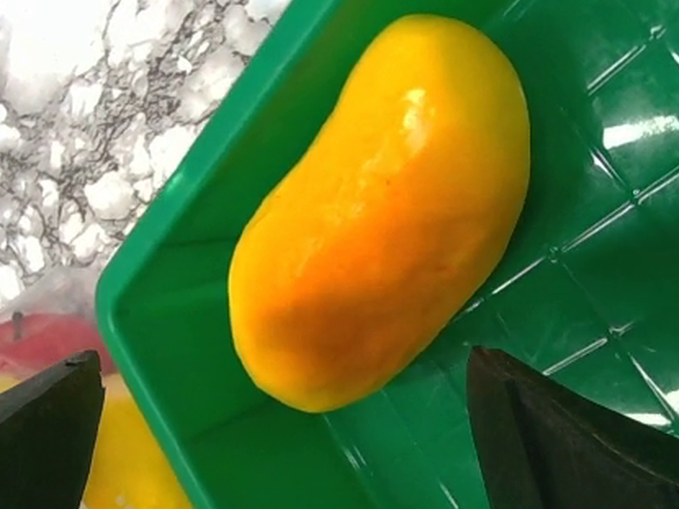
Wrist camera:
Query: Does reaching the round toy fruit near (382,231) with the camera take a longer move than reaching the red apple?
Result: No.
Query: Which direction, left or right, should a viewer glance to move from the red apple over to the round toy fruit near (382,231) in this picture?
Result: Right.
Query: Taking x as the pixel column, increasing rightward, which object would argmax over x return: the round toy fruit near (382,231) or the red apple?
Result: The round toy fruit.
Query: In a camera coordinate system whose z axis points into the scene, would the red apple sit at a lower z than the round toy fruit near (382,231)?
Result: No.
